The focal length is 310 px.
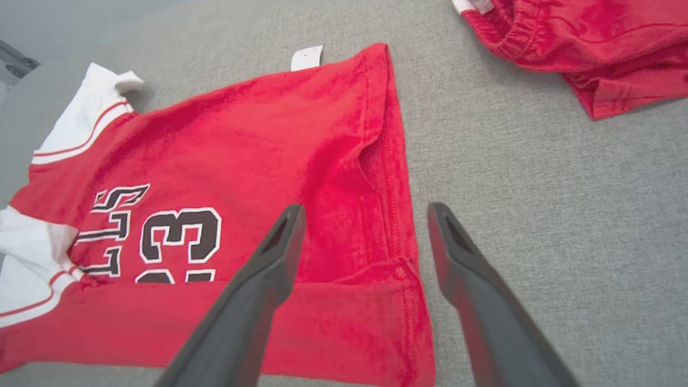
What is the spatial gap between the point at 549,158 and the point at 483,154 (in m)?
0.04

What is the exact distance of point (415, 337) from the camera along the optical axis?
17.5 cm

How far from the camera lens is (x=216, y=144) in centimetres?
26.0

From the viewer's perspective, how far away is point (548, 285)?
17.5 centimetres

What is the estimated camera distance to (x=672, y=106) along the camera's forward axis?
0.18m

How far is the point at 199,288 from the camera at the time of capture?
22.4 centimetres

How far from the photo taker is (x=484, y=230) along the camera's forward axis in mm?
190

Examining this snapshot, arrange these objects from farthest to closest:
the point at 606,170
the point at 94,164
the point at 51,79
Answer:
the point at 51,79
the point at 94,164
the point at 606,170

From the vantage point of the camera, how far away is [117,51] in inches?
16.22

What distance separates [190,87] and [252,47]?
0.08 metres

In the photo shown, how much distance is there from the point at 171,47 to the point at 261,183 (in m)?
0.26

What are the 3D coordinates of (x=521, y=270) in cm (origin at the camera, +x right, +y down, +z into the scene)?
(10.5, 4.6, 18.0)

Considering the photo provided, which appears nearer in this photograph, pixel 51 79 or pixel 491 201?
pixel 491 201

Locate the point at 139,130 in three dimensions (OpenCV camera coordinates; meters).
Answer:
(-0.183, -0.056, 0.276)

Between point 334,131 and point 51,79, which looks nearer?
point 334,131

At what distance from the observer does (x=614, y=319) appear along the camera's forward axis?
0.16m

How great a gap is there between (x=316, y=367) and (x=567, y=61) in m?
0.24

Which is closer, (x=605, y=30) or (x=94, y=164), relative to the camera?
(x=605, y=30)

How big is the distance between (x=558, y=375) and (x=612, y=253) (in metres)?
0.16

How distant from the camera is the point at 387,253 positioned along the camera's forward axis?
197 mm

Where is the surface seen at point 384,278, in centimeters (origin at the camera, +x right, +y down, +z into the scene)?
(2.5, 5.2, 18.8)

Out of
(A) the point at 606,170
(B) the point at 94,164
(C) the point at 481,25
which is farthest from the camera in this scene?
(B) the point at 94,164

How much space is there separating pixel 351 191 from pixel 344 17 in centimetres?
18.0
